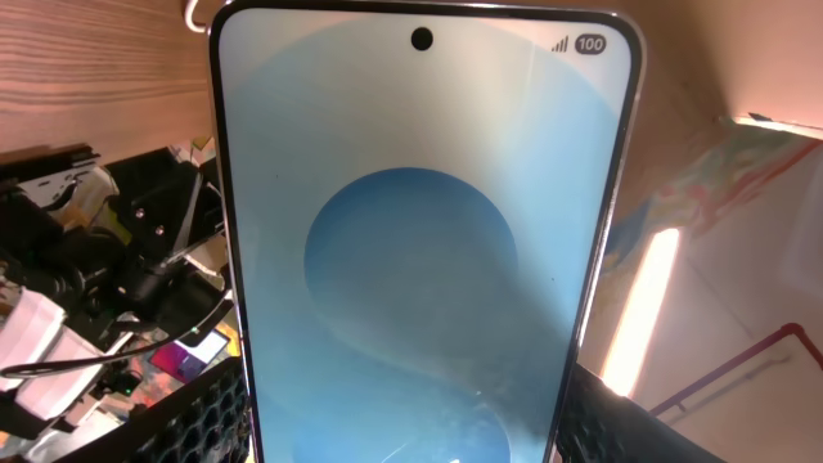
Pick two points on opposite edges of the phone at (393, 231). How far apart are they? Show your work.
Real span ≈ 6.9 cm
Endpoints: (228, 231), (605, 231)
Apparent span = 605 - 228 = 377 px
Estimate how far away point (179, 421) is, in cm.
6.7
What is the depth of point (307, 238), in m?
0.08
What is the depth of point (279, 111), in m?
0.07
